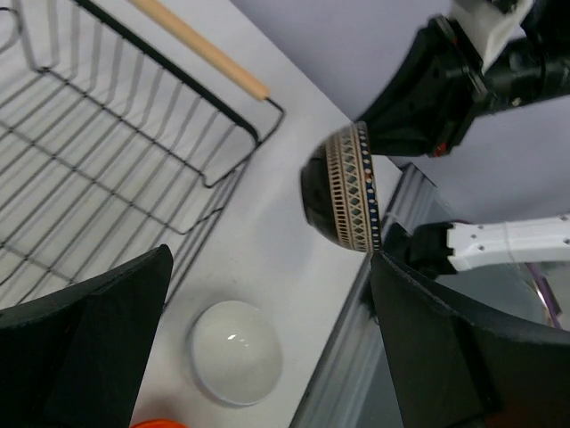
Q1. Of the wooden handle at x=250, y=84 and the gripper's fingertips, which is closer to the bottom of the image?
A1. The gripper's fingertips

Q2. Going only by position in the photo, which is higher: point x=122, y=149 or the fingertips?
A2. Point x=122, y=149

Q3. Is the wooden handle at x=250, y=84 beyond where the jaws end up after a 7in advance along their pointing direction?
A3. Yes

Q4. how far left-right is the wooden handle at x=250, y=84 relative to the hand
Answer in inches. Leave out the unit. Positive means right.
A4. -1.4

